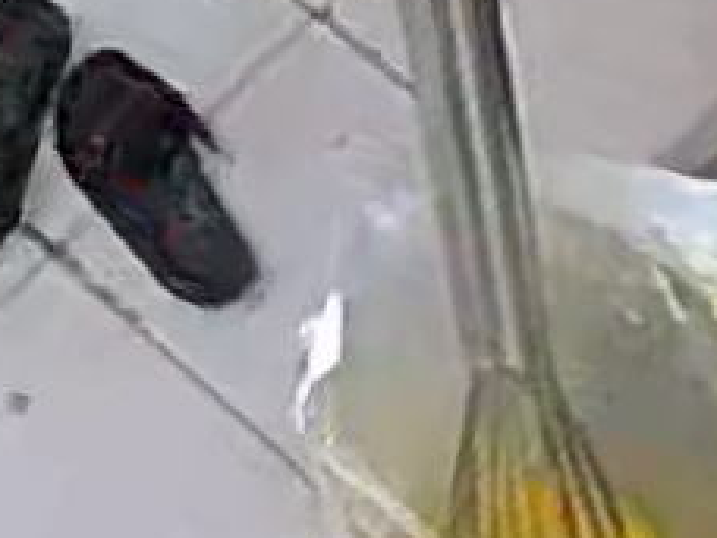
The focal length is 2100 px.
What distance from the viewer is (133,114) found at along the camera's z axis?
174.2cm

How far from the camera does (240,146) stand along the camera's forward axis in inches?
68.47

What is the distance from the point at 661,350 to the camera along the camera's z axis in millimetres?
650

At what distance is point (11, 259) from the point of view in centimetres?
171.8

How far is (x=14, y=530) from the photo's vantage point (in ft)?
5.302

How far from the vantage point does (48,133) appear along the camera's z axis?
1.732 m

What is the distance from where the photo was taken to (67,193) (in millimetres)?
1730

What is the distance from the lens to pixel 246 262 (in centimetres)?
178.8

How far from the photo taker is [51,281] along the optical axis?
66.92 inches
